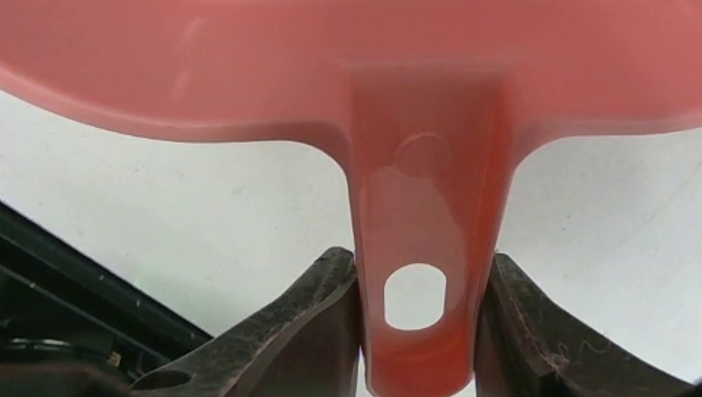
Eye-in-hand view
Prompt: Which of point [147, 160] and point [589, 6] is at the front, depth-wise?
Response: point [589, 6]

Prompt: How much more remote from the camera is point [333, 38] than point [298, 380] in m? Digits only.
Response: 0.023

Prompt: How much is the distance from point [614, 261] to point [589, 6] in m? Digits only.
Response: 0.144

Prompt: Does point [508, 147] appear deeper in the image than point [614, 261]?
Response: no

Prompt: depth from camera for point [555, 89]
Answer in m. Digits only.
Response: 0.091

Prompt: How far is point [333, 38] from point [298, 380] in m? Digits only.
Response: 0.053

